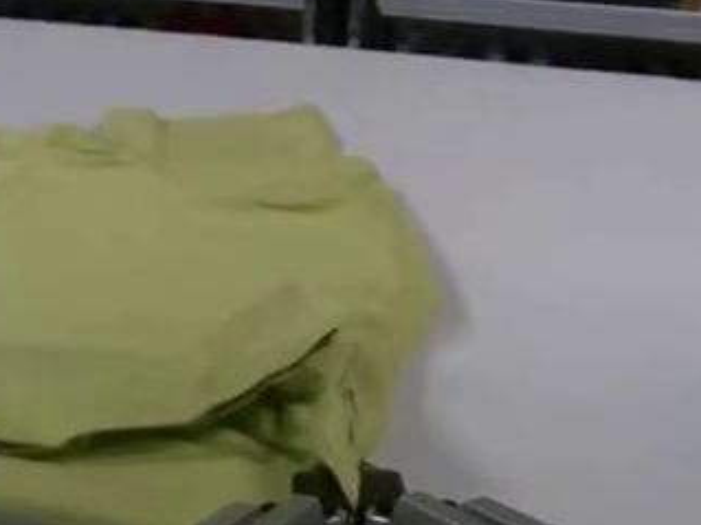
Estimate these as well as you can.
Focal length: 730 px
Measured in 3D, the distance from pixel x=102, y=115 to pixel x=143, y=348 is 0.227 meters.
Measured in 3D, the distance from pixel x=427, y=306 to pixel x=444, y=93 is 0.278 meters.
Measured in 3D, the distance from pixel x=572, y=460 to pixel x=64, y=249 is 0.260 meters.
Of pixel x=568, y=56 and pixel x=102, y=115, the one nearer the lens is pixel x=102, y=115.
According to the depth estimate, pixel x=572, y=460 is 0.281 meters from the camera.
